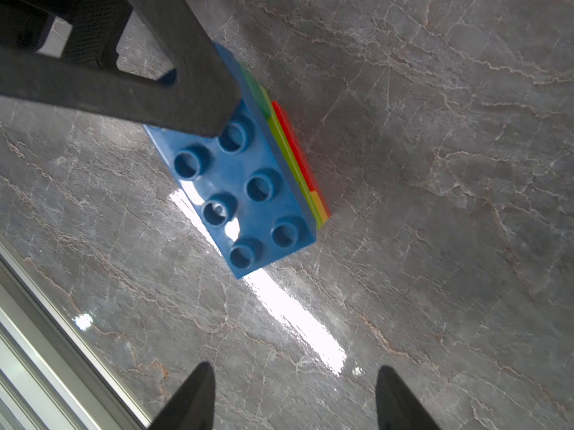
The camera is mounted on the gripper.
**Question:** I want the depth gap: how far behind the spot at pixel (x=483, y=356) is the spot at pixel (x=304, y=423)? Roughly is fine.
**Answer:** 25 mm

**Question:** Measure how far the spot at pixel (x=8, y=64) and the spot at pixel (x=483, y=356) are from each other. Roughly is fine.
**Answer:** 217 mm

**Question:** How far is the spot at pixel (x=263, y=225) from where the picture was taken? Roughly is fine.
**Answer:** 95 mm

